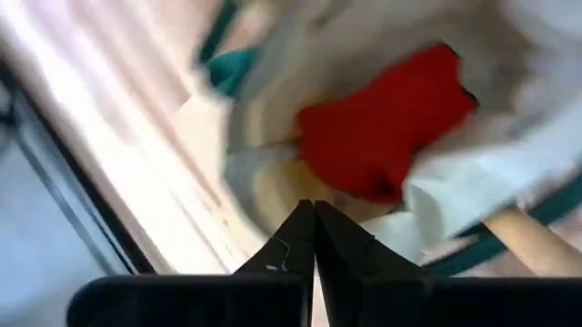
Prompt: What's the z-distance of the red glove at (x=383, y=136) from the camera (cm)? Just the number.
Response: 17.9

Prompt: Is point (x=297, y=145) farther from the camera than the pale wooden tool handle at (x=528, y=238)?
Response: yes

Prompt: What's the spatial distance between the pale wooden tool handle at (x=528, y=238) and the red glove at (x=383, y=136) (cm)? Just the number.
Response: 8.7

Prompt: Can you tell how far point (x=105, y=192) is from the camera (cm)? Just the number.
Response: 37.2

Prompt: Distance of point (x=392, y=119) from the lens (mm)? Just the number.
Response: 183

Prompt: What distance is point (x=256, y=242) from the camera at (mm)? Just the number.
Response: 320

